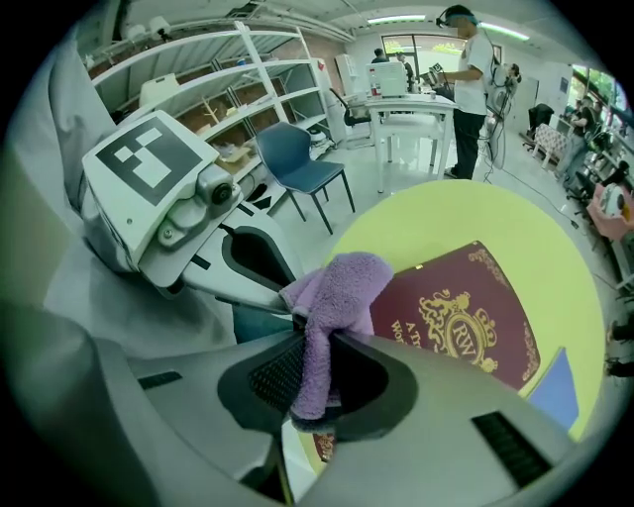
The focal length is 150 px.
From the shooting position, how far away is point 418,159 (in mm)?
1532

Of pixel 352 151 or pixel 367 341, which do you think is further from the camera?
pixel 352 151

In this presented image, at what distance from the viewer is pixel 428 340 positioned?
3.84 inches

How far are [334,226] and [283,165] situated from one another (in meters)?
0.642

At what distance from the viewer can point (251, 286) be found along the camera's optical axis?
108 millimetres

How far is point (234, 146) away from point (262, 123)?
0.989 metres

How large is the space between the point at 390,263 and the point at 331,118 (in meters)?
2.876

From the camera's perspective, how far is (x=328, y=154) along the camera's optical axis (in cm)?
214.6

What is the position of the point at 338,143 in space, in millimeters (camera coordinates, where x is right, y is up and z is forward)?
(320, 2022, 2309)

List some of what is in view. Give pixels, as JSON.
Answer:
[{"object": "book", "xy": [460, 317]}]

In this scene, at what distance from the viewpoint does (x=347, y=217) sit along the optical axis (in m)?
1.294

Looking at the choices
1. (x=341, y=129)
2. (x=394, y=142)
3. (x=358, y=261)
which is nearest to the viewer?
(x=358, y=261)

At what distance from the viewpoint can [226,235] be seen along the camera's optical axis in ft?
0.356

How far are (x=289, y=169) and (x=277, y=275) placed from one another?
1180 mm

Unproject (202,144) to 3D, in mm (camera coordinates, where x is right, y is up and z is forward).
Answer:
(-89, 84, 79)

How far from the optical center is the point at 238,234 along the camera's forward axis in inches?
4.64

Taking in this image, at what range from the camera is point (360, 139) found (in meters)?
2.229

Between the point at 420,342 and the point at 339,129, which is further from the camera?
the point at 339,129
